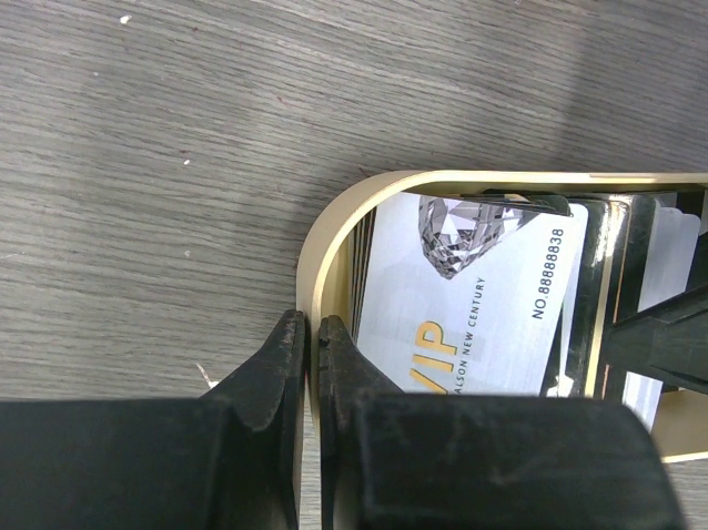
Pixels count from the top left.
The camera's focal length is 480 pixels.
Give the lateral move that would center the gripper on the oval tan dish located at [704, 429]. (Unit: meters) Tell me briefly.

Approximately 0.147 m right.

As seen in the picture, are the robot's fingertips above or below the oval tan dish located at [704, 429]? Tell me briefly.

The robot's fingertips appear above the oval tan dish located at [704, 429] in the picture.

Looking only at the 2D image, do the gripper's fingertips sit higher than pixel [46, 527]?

Yes.

